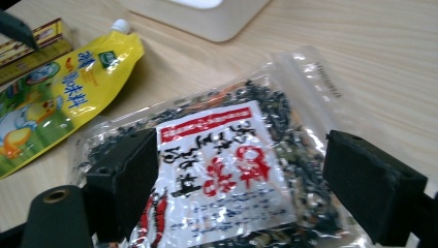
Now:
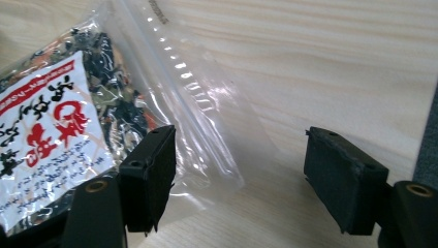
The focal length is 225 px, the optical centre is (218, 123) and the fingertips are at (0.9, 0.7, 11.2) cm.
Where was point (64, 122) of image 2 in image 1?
[247, 164]
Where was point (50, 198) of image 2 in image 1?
[227, 233]
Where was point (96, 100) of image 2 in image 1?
[278, 152]
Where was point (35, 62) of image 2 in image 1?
[210, 99]
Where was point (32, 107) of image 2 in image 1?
[212, 141]
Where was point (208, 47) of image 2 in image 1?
[388, 131]
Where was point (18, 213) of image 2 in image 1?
[192, 237]
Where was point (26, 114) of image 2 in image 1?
[204, 145]
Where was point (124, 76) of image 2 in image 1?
[307, 138]
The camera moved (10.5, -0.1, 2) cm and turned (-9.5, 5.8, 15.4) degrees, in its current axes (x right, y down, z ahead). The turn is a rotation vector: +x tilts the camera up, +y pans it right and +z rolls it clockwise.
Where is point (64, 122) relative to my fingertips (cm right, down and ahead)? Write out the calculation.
In image 1: (247, 164)
Lens distortion: small
Corrected for the turn = (247, 164) rotated by (9.5, -5.8, -15.4) degrees = (229, 121)
Parallax in x = 229 - 64 = 165 px
Pixels from centre = 229 - 218 = 11 px
Depth = (focal length * move right - pixels from centre * move ahead) / parallax = (225 * 10.5 - 11 * 2) / 165 = (2362.5 - 22) / 165 = 2340.5 / 165 = 14.2 cm
Right of the camera = (x - centre x) * depth / focal length = (64 - 218) * 14.2 / 225 = -9.7 cm
Down from the camera = (y - centre y) * depth / focal length = (122 - 123) * 14.2 / 225 = -0.1 cm
Offset = (right, down, depth) - fingertips = (-9.7, -0.1, 14.2) - (0.9, 0.7, 11.2) = (-10.6, -0.8, 3.0) cm
If I closed now, would that point be between the fingertips? no
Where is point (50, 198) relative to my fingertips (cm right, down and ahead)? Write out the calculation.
In image 1: (227, 233)
Lens distortion: small
Corrected for the turn = (227, 233) rotated by (9.5, -5.8, -15.4) degrees = (227, 187)
Parallax in x = 227 - 50 = 177 px
Pixels from centre = 227 - 218 = 9 px
Depth = (focal length * move right - pixels from centre * move ahead) / parallax = (225 * 10.5 - 9 * 2) / 177 = (2362.5 - 18) / 177 = 2344.5 / 177 = 13.2 cm
Right of the camera = (x - centre x) * depth / focal length = (50 - 218) * 13.2 / 225 = -9.9 cm
Down from the camera = (y - centre y) * depth / focal length = (198 - 123) * 13.2 / 225 = 4.4 cm
Offset = (right, down, depth) - fingertips = (-9.9, 4.4, 13.2) - (0.9, 0.7, 11.2) = (-10.8, 3.7, 2.0) cm
If I closed now, would that point be between the fingertips? no
